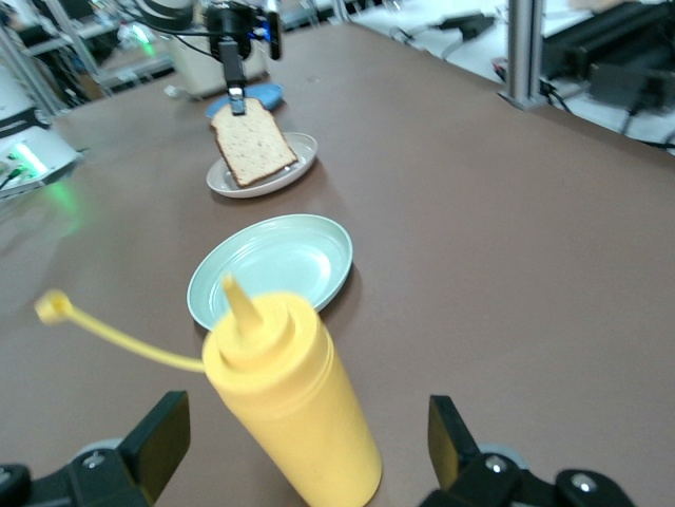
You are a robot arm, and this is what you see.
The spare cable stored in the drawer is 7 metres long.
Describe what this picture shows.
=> A yellow squeeze bottle stands on a brown table near a light turquoise plate, while a robot gripper in the background holds a slice of bread over a white plate.
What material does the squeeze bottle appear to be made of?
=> Plastic
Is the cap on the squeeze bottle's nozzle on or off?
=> The cap is off the nozzle and sticks out to the side on its strap.
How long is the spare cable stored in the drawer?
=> 7 metres
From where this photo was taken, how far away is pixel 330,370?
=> 20.7 centimeters.
